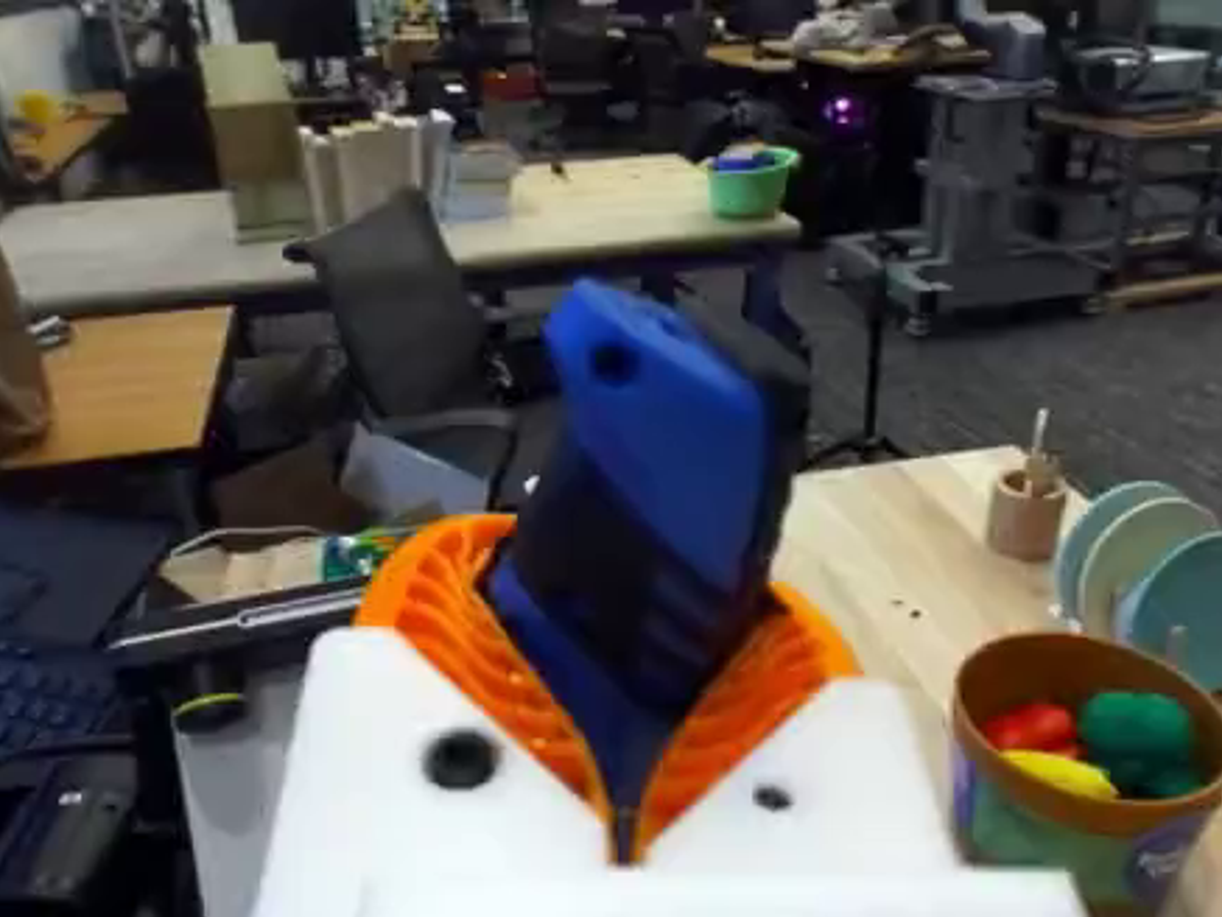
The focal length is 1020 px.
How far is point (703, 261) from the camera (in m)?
2.31
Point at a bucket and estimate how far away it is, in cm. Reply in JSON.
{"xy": [742, 191], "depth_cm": 234.6}
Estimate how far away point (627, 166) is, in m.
2.93
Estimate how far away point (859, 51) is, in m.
4.36
